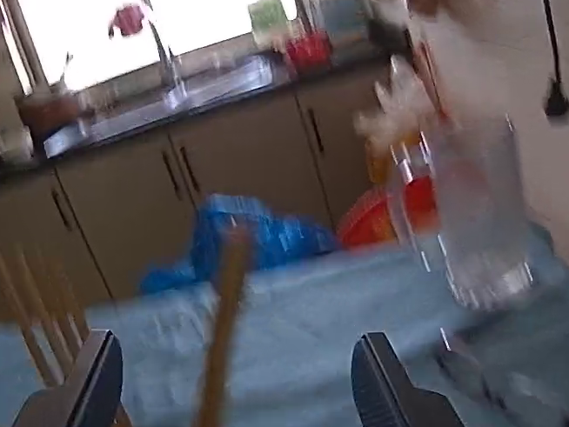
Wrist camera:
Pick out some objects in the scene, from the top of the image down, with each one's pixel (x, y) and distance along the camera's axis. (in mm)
1. metal kitchen sink: [197, 91]; 1651 mm
2. hanging plastic bag: [404, 105]; 1142 mm
3. blue plastic bag: [279, 241]; 822 mm
4. clear plastic pitcher: [483, 243]; 419 mm

